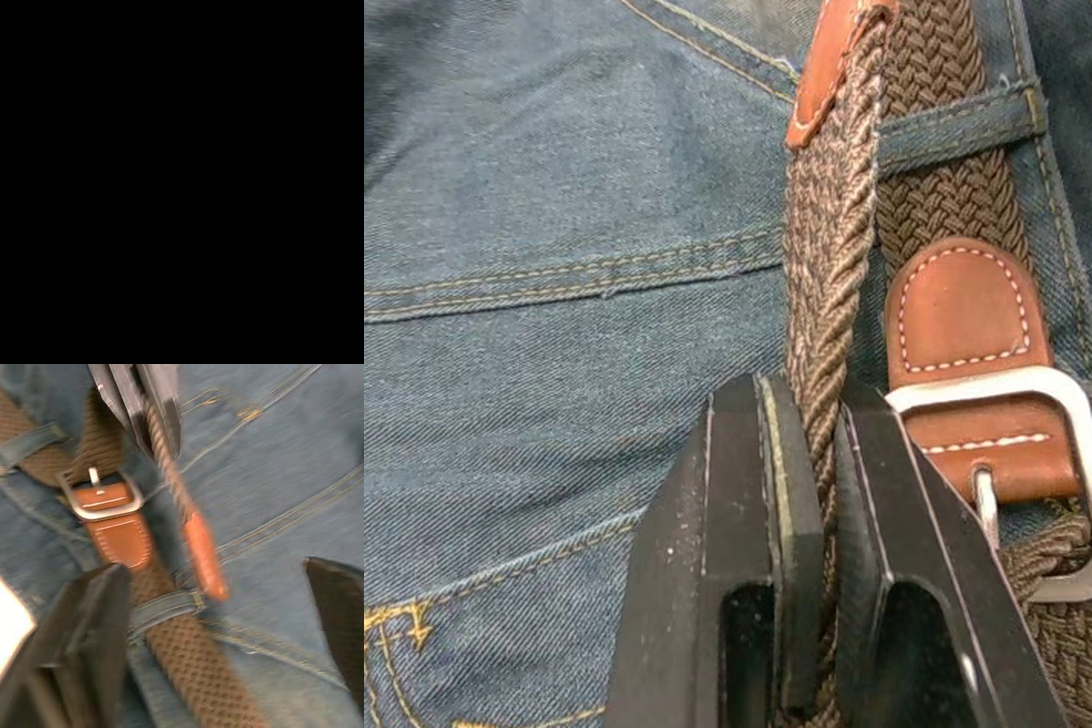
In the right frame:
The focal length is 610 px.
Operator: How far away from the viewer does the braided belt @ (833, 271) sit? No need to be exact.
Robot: about 7 cm
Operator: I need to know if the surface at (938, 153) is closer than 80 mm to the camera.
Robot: no
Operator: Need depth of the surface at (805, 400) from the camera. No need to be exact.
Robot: about 7 cm
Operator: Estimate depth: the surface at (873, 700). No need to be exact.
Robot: about 6 cm
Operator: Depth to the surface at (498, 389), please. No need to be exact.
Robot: about 12 cm
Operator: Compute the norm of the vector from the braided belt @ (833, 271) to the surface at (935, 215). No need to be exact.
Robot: about 5 cm
